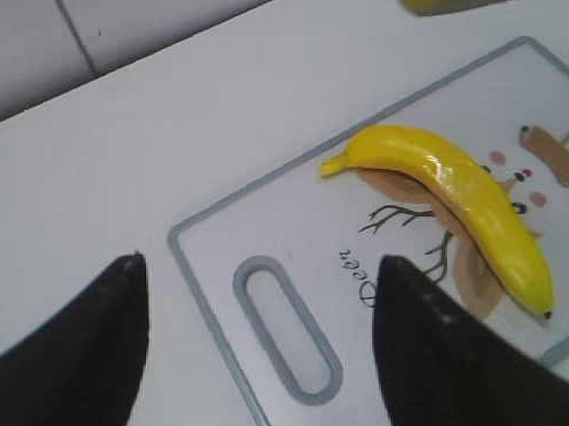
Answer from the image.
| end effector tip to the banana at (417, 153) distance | 0.33m. |
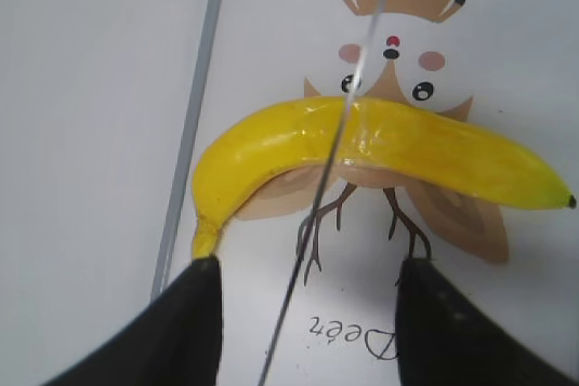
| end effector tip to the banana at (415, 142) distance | 0.14m. |
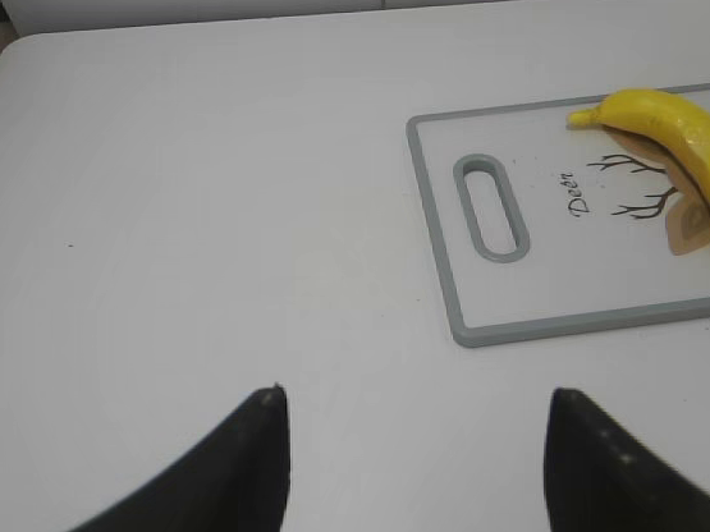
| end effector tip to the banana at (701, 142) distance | 0.41m. |
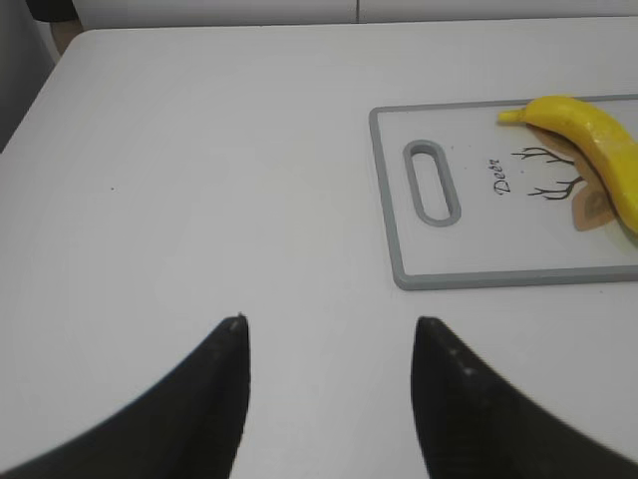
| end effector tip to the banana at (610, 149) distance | 0.42m. |
